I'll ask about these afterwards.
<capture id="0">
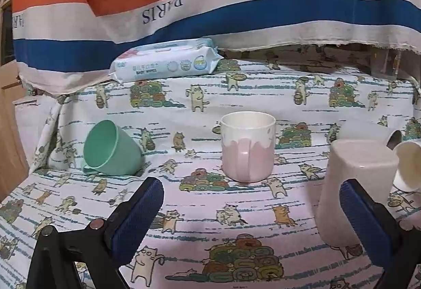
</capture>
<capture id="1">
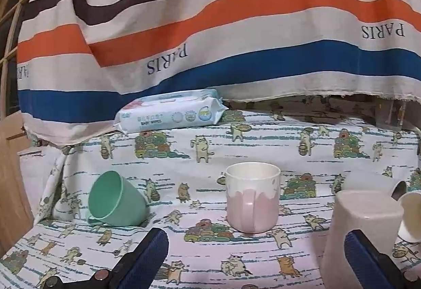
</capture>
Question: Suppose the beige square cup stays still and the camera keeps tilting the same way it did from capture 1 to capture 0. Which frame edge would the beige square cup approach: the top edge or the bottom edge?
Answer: the top edge

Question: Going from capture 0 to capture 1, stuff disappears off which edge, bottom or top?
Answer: bottom

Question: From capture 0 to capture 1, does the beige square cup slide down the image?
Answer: yes

